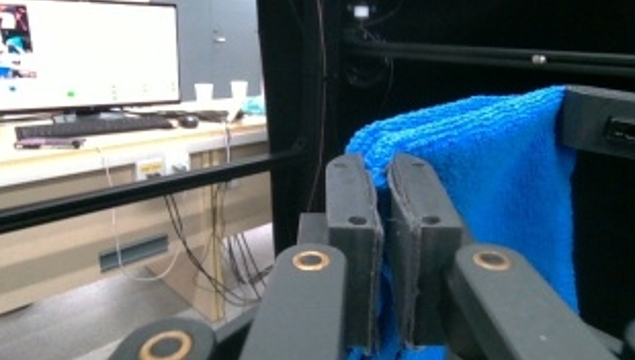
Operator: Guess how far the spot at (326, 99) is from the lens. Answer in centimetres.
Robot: 129.6 cm, roughly.
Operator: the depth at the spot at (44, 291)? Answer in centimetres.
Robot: That's 125.8 cm.
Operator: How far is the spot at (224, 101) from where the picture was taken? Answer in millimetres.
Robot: Roughly 1954 mm from the viewpoint.
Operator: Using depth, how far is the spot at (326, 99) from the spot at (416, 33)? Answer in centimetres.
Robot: About 31.1 cm.
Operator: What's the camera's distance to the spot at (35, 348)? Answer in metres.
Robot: Approximately 1.539 m.
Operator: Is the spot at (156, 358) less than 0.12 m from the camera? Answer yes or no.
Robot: Yes
